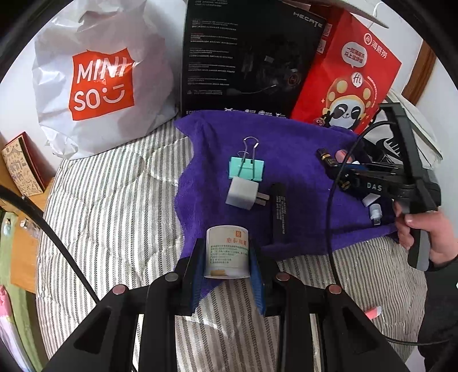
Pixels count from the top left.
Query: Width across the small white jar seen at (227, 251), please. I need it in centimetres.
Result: About 2.6 centimetres.
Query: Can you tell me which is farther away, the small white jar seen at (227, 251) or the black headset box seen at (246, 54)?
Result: The black headset box.
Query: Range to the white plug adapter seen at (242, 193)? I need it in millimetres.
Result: About 178 millimetres.
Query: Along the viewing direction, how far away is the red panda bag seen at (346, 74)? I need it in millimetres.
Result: About 202 millimetres.
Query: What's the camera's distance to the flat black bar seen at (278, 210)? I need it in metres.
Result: About 0.189 metres.
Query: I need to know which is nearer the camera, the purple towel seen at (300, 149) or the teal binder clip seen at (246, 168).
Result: The teal binder clip.
